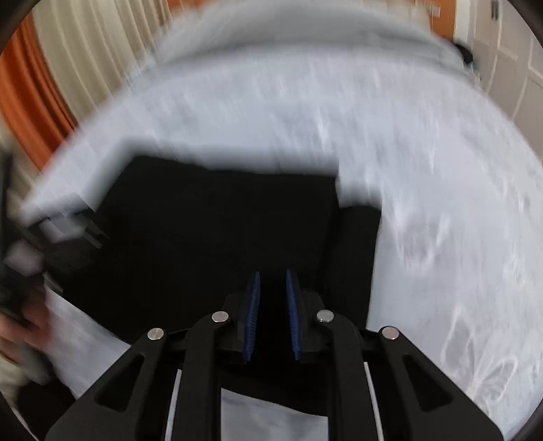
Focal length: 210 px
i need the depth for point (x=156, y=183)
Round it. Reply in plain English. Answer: Point (x=156, y=183) has a depth from the camera of 22 cm.
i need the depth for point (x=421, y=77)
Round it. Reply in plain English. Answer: Point (x=421, y=77) has a depth from the camera of 44 cm.
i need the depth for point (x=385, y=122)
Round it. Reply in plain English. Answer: Point (x=385, y=122) has a depth from the camera of 28 cm.
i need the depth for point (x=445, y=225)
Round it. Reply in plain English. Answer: Point (x=445, y=225) has a depth from the camera of 17 cm.
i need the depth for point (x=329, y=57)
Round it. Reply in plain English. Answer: Point (x=329, y=57) has a depth from the camera of 54 cm.
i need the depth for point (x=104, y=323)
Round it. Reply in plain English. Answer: Point (x=104, y=323) has a depth from the camera of 14 cm.
